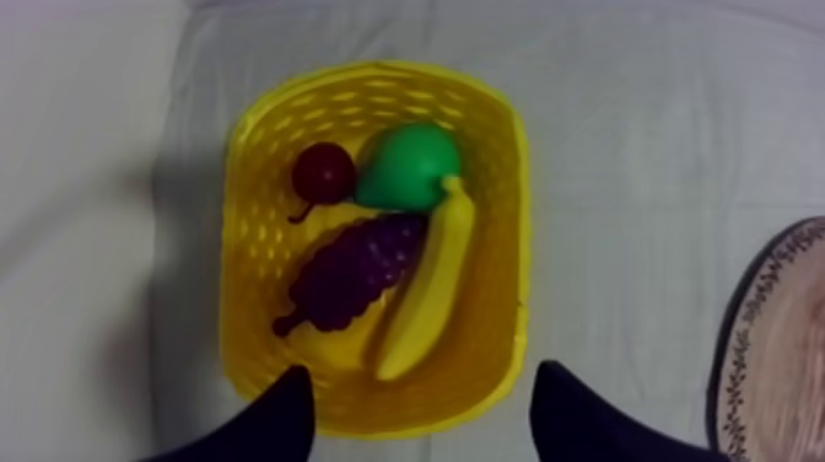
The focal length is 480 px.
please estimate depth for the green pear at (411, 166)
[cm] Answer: 33.6 centimeters
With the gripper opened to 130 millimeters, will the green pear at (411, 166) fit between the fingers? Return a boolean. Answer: True
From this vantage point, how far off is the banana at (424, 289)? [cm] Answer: 33.6 centimeters
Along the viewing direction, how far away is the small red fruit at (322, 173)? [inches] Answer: 13.5 inches
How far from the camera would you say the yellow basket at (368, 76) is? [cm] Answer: 30.4 centimeters
